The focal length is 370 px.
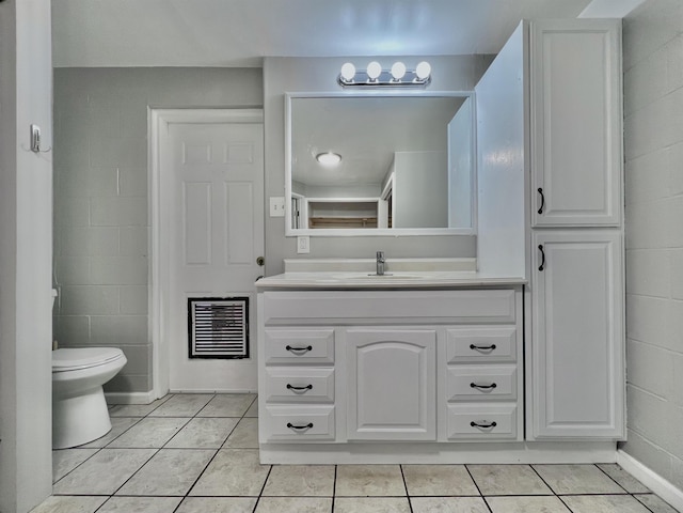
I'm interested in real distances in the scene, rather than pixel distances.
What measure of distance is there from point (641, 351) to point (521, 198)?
0.78 metres

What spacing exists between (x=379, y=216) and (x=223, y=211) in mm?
1092

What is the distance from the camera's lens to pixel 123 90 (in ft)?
7.80

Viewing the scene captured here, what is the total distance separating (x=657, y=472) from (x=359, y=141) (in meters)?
2.04

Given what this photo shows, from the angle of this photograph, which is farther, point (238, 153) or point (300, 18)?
point (238, 153)

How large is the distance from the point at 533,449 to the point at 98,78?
3169mm

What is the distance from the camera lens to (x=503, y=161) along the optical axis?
1.80 m

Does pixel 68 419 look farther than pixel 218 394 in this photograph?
No

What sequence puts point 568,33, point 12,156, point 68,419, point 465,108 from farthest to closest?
point 465,108, point 68,419, point 568,33, point 12,156

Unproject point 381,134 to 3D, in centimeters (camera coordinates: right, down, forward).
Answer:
(24, -73, 223)

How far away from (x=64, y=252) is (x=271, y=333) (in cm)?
171

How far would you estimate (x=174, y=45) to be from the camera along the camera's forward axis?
7.01 ft

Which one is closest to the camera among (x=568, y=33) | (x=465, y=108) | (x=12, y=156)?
(x=12, y=156)

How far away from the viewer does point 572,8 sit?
184 centimetres

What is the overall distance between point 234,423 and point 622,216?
2.15 m

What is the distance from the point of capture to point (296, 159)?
2.23 meters

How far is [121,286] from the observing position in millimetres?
2404

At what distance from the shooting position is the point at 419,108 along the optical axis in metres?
2.22

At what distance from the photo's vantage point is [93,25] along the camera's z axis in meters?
1.96

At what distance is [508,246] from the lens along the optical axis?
5.77 ft

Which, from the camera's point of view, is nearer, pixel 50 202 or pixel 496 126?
pixel 50 202

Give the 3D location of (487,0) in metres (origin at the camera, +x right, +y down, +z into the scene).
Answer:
(0.69, -1.22, 1.78)

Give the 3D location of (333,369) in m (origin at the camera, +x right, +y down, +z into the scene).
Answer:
(-0.03, 0.48, 1.59)
